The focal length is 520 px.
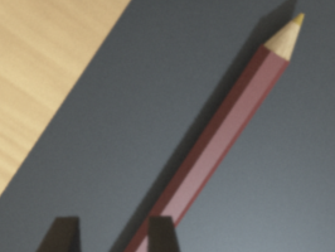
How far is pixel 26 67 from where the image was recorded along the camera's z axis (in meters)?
0.17

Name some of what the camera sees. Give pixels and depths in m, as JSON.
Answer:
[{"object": "pencil", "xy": [194, 172], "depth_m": 0.172}]

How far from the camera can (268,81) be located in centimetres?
16.2

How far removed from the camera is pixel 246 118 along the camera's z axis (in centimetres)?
16.6

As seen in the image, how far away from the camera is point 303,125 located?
17.6cm
